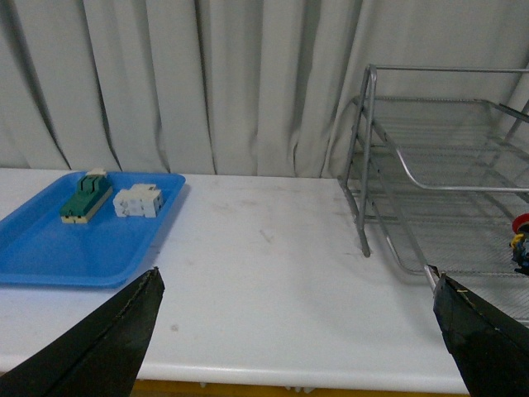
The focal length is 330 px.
lateral correction for the rack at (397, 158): Right.
lateral correction for the button: Right.
the button camera range: 0.370 metres.
